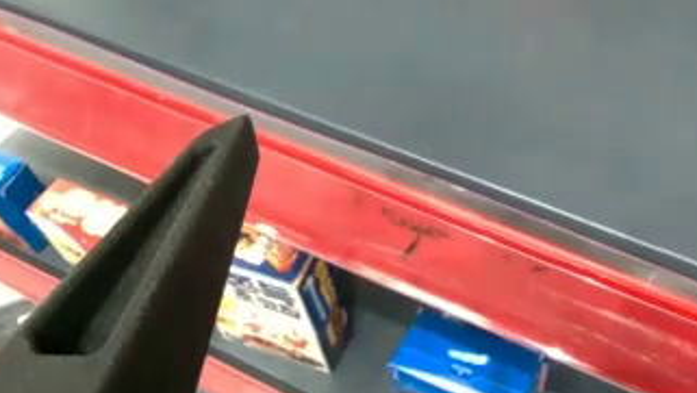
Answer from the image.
In this image, the depth of the surface at (x=578, y=90) is roughly 10.6 inches.
The distance from the surface at (x=537, y=339) to the surface at (x=578, y=90) is 4.0 inches.
Measured from the camera, the surface at (x=654, y=213) is 9.3 inches away.
The vector from the surface at (x=654, y=213) to the surface at (x=695, y=265) has a length of 0.9 inches.
